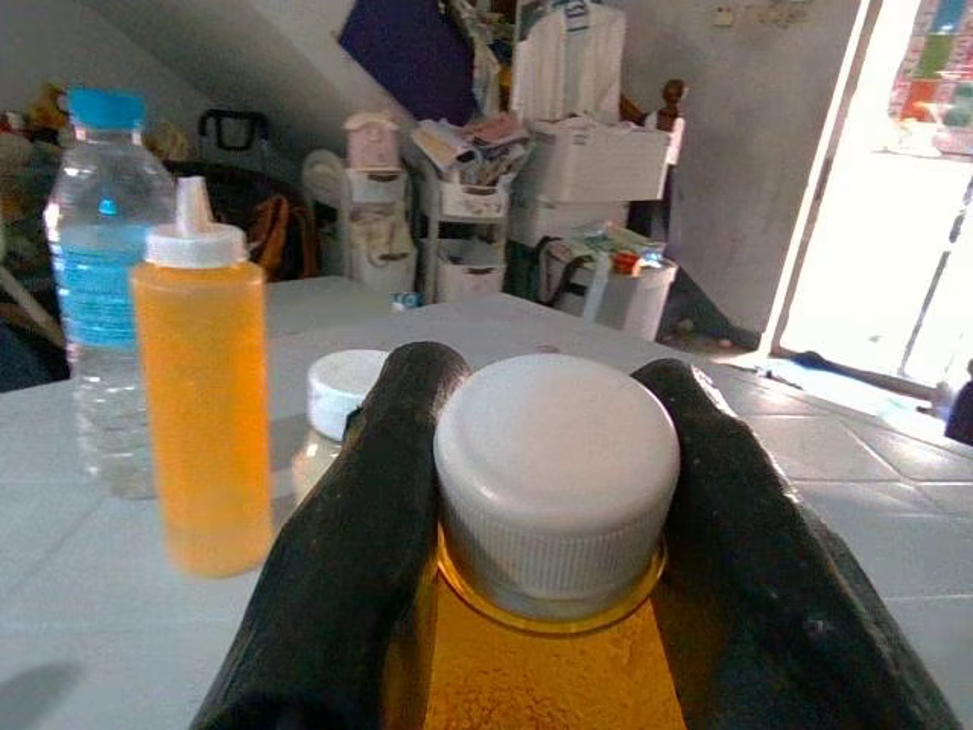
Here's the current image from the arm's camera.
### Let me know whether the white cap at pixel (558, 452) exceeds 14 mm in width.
Yes

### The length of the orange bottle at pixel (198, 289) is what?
181 mm

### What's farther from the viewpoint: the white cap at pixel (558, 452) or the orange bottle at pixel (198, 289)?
The orange bottle

